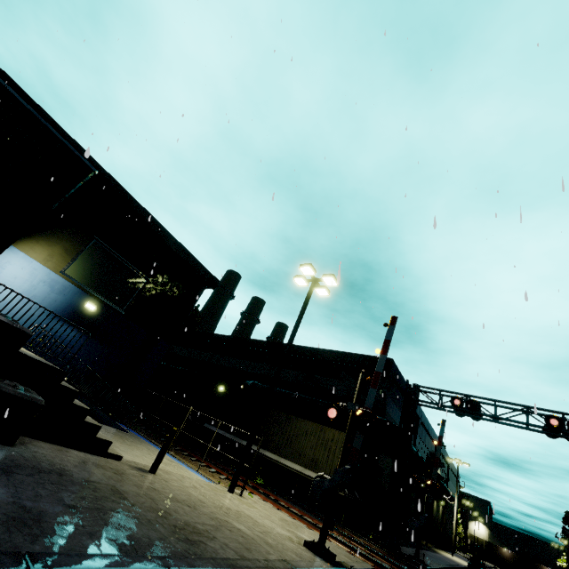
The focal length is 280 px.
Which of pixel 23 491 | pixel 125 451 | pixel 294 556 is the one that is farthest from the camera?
pixel 125 451

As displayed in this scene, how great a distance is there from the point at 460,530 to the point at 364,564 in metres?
85.2

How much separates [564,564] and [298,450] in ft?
335

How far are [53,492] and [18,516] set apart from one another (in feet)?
3.54

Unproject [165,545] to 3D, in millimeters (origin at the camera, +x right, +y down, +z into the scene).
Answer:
(-1753, 3855, 4203)

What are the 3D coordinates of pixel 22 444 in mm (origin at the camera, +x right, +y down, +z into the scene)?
(-5162, 3147, 5609)

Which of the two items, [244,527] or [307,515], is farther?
[307,515]

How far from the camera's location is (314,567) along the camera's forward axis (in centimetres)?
621

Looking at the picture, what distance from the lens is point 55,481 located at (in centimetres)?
463

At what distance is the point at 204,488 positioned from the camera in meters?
9.03

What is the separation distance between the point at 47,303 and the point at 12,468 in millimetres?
12732

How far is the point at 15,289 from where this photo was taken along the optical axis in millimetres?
13391

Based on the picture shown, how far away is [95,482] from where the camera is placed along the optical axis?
17.7ft

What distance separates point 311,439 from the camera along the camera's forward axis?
658 inches

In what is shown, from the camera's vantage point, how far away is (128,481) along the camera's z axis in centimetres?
632

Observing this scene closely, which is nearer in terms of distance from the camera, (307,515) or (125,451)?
(125,451)

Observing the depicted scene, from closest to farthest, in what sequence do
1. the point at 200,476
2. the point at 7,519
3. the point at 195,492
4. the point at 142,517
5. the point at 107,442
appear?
the point at 7,519 → the point at 142,517 → the point at 107,442 → the point at 195,492 → the point at 200,476

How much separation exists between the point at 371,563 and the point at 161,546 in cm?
842

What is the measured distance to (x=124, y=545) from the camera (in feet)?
12.1

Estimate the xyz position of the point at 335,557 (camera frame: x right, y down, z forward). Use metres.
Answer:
(1.38, 7.38, 7.68)

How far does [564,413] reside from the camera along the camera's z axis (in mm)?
14336

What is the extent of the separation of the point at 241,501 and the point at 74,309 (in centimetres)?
1274

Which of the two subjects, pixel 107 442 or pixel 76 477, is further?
pixel 107 442
